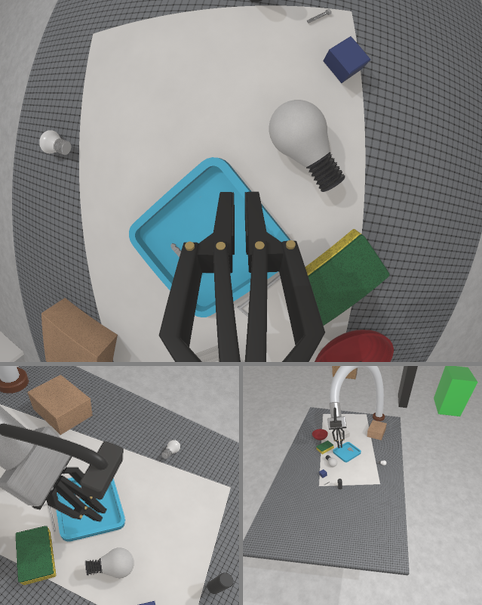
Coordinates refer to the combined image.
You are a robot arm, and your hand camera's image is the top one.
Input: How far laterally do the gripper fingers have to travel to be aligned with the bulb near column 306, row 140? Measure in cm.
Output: Right 5.1 cm
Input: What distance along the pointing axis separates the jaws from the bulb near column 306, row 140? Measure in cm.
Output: 5.0 cm
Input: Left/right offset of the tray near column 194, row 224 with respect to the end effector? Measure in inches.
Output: Left 1.8 in
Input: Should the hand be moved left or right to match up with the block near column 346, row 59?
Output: Right
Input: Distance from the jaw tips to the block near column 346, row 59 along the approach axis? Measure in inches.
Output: 4.2 in
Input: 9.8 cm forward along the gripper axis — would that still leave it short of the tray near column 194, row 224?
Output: No
